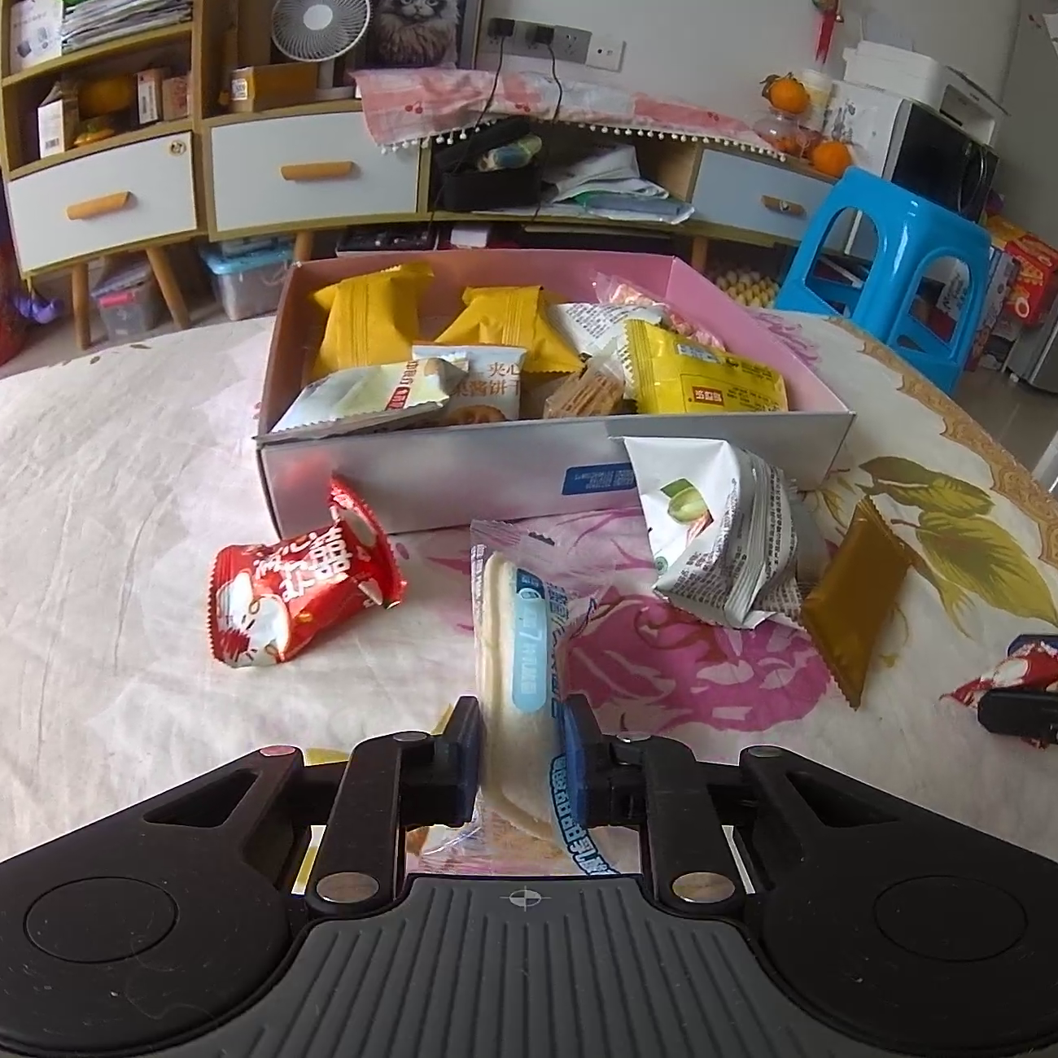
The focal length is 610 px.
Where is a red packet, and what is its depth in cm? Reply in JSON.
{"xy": [300, 595], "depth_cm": 18.3}
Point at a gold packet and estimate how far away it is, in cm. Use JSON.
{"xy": [858, 611], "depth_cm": 20.8}
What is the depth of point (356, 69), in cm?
85.6
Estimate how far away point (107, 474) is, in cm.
23.8
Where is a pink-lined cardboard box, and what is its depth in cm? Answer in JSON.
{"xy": [561, 481], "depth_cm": 23.0}
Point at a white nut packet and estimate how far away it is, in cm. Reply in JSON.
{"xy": [723, 538], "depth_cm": 18.3}
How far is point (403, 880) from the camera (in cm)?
6.4
